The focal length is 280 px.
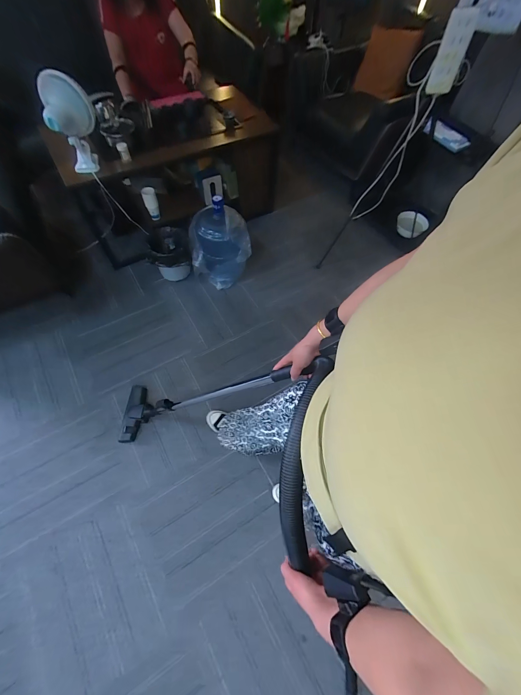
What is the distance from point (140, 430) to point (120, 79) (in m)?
1.863

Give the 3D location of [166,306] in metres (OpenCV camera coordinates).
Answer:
(-0.541, -0.234, 1.622)

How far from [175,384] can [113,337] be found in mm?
456

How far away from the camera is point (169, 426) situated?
4.388ft

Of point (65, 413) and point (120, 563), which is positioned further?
point (65, 413)

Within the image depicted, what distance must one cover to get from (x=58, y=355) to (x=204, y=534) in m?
1.206

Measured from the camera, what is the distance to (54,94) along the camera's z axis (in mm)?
1042

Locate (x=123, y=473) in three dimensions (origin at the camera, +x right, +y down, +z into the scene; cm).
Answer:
(-60.7, 55.6, 123.9)

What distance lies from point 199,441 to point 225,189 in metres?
1.576

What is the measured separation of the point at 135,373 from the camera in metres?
1.452

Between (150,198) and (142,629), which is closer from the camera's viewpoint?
(142,629)

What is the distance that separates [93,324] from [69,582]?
1.256 metres

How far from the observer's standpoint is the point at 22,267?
1372 mm

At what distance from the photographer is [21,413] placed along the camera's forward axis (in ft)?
4.394

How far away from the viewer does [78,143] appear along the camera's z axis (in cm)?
119.1

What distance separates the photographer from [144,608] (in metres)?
1.058

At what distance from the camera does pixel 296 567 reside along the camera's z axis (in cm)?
52.0

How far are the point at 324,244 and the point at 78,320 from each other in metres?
1.586

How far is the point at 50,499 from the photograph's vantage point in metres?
1.182

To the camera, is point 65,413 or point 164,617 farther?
point 65,413

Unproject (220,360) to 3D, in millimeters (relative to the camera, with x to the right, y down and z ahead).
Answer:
(-217, 71, 1516)
